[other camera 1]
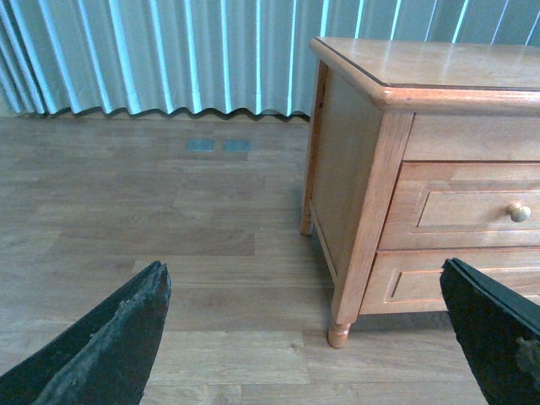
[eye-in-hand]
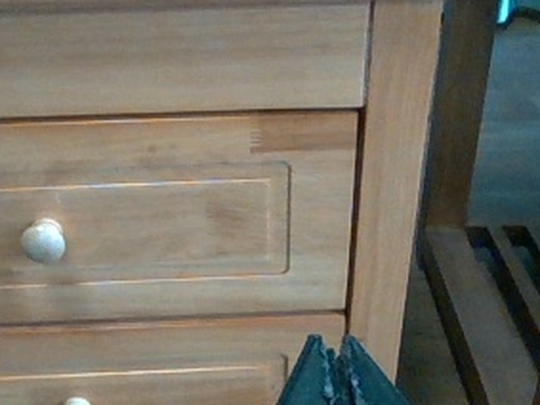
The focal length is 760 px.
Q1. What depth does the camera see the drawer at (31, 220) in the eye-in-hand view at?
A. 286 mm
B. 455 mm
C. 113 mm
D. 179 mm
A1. B.

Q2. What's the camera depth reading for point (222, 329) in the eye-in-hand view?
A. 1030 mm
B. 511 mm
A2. B.

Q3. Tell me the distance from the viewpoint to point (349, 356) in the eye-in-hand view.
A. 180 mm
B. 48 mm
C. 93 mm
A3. C.

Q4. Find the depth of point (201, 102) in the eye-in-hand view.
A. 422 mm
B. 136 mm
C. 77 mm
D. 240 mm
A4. A.

